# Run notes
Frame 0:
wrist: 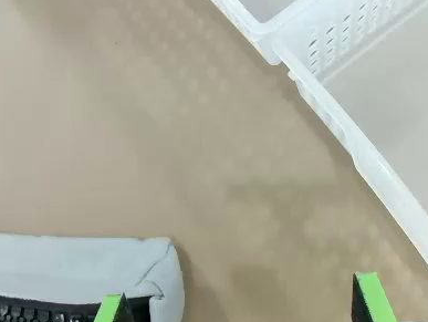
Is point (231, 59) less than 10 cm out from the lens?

no

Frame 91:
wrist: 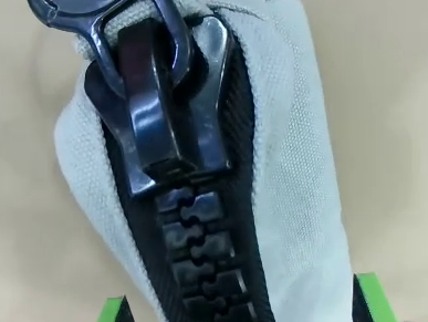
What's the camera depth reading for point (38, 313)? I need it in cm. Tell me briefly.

Estimated at 22.5 cm.

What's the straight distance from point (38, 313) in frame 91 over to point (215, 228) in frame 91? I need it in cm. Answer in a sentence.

That's roughly 20.3 cm.

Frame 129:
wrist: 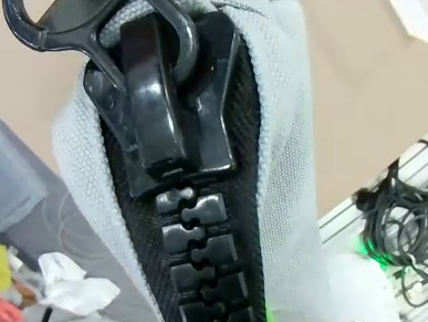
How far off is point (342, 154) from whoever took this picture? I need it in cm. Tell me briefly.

Roughly 47.0 cm.

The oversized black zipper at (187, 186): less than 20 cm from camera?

yes

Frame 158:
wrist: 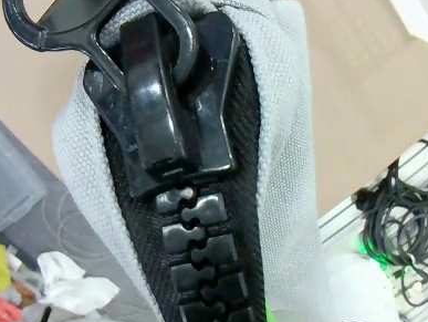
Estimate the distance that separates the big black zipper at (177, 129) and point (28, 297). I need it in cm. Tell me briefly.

Roughly 156.4 cm in a straight line.

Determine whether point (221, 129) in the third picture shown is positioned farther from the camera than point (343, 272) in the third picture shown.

no

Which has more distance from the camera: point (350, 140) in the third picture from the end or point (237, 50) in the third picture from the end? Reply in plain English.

Point (350, 140) in the third picture from the end, by depth.

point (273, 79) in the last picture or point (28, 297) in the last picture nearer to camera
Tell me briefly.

point (273, 79) in the last picture

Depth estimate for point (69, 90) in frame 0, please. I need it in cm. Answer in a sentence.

Point (69, 90) in frame 0 sits about 28.7 cm away.

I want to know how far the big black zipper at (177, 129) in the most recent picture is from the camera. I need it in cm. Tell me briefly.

7.7 cm, roughly.

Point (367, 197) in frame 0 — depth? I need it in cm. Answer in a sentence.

Point (367, 197) in frame 0 sits about 23.3 cm away.

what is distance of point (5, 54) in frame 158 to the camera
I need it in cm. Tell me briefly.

Close to 39.0 cm.

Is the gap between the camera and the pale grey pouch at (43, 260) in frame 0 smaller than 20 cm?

no

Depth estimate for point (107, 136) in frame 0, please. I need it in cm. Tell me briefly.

Somewhere near 27.4 cm.

